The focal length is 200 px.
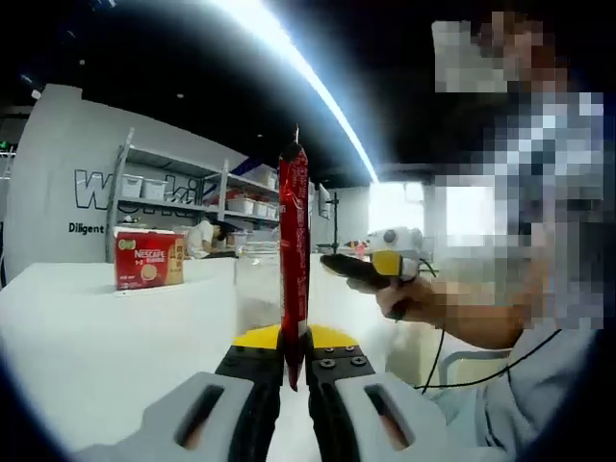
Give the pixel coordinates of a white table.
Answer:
(87, 327)

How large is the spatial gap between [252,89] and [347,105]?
1.35 m

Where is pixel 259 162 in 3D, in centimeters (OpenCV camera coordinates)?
(-91.2, -159.0, 429.5)

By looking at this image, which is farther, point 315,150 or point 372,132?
point 315,150

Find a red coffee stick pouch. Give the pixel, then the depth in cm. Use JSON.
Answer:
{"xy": [294, 251], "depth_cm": 8.5}

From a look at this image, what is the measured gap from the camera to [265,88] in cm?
206.6

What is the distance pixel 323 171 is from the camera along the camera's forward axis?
17.040ft

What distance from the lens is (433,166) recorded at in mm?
3846

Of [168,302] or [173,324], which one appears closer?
[173,324]

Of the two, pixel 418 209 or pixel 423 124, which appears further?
pixel 418 209

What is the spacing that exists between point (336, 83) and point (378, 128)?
129.9 cm

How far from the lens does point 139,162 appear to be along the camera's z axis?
1.88m

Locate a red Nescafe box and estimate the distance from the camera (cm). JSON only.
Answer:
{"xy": [149, 258], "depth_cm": 48.6}

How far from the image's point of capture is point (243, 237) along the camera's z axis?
10.657 ft

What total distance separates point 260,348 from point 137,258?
0.58m

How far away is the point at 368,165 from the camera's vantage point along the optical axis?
161.38 inches

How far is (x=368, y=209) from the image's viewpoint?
17.832 ft

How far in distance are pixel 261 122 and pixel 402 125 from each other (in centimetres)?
232.6

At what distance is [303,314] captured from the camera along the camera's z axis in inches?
3.59

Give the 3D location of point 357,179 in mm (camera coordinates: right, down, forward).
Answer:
(1676, -1562, 5603)
